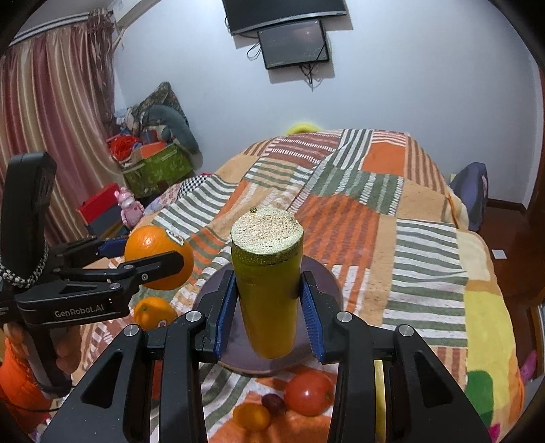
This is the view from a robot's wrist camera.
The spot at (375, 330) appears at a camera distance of 68 mm.
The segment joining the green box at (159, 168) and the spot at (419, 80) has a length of 1879 mm.
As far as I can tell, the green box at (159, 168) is 1384 mm from the camera.
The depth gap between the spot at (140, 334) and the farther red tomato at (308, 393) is 74 mm.
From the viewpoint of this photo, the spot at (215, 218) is 476 mm away.
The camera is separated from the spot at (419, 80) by 781 mm.
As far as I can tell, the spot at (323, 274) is 274 mm from the camera.
